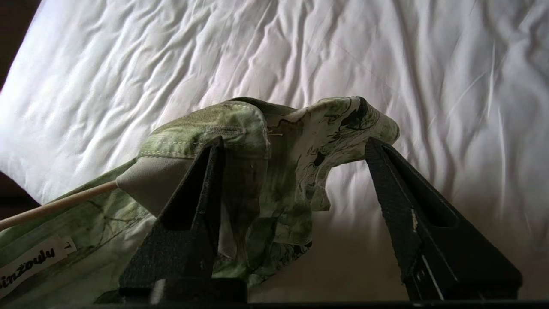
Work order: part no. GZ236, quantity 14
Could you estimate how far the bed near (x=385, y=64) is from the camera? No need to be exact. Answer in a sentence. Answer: The depth of the bed near (x=385, y=64) is 43 cm.
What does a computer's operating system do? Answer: It manages the computer's hardware and lets programs run on it.
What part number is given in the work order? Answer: GZ236
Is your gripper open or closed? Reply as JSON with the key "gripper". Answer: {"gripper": "open"}
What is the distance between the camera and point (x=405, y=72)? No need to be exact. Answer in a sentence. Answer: The distance between the camera and point (x=405, y=72) comes out to 42 cm.
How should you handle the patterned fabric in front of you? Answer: Grip a fold gently, without tearing it.
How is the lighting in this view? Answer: Dim, with soft light and shadowed areas.
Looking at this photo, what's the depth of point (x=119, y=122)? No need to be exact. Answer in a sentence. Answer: From the lens, point (x=119, y=122) is about 57 cm away.
